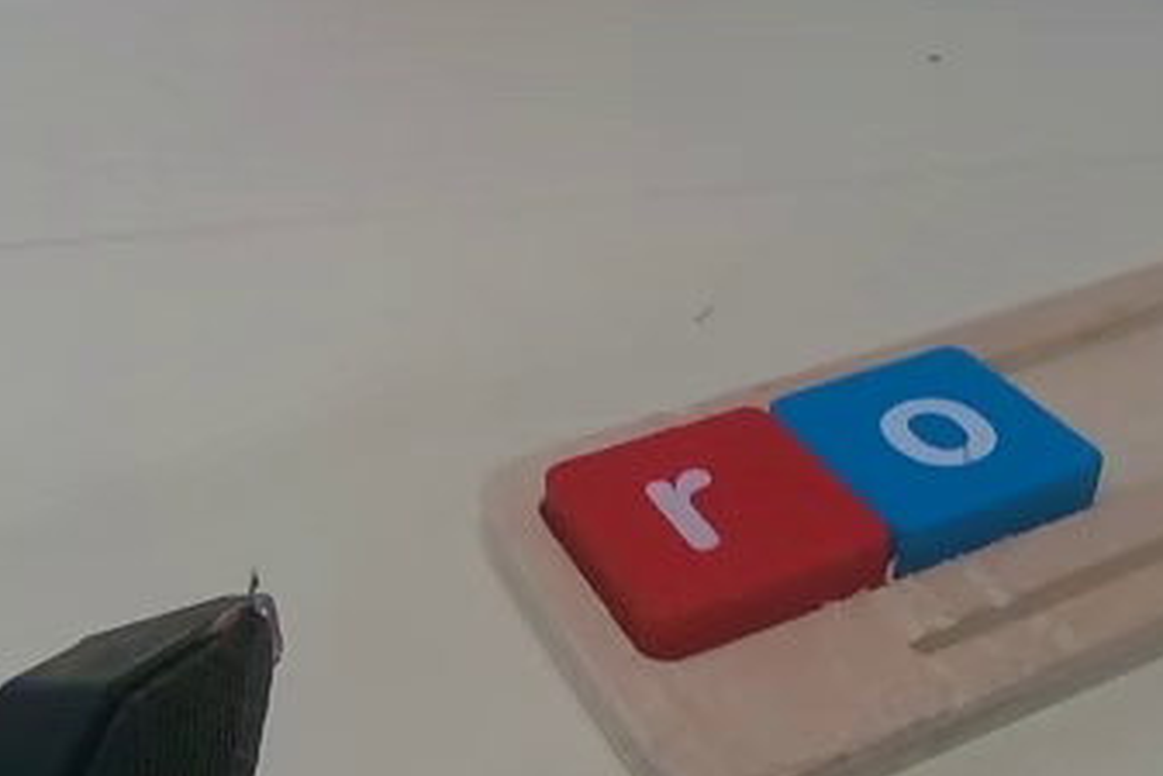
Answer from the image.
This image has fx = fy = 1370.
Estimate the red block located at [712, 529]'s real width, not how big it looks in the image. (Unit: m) 0.033 m
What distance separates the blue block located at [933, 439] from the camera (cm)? 17.1 cm
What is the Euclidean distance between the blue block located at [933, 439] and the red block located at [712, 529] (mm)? 33 mm
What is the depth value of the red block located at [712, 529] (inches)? 6.2 in
